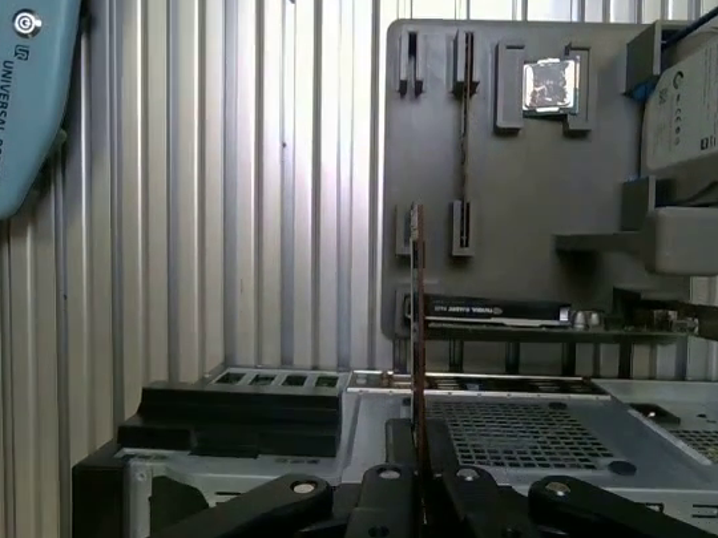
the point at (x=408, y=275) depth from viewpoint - 0.354 m
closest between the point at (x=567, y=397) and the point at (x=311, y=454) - the point at (x=311, y=454)
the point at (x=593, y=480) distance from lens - 0.197 m
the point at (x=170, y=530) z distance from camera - 0.091 m
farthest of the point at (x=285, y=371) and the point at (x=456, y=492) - the point at (x=285, y=371)
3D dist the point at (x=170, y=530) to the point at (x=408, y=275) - 0.275 m
